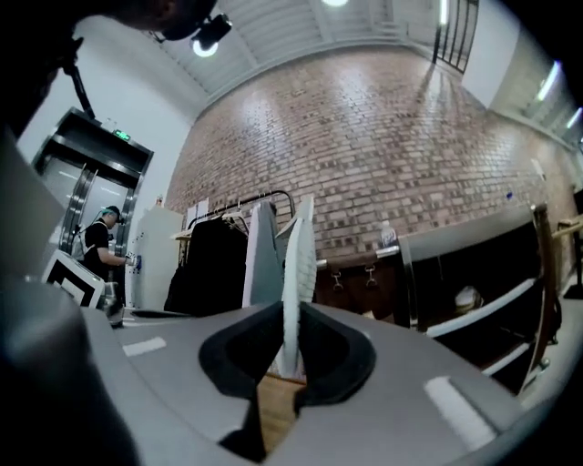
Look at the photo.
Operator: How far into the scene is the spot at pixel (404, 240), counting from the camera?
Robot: 33.4 centimeters
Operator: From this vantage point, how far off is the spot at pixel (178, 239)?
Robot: 85.6 centimeters
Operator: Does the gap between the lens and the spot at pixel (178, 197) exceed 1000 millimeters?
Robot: yes
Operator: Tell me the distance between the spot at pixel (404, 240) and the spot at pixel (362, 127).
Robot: 117.1 centimeters
